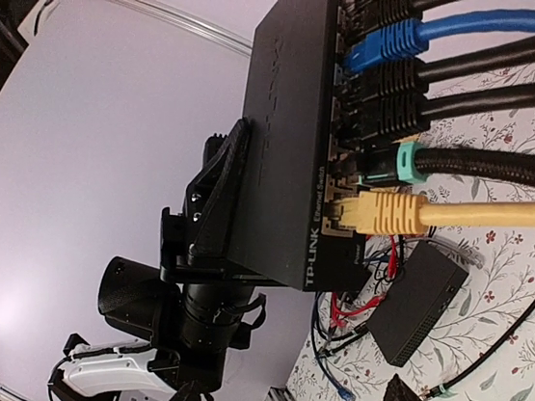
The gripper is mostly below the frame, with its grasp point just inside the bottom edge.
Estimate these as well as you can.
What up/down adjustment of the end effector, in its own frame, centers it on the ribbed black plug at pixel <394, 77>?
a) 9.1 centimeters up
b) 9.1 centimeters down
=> a
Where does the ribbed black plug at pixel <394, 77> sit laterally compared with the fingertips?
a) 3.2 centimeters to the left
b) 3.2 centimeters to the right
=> b
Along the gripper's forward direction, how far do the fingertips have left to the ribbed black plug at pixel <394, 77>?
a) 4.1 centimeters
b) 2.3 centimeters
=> a
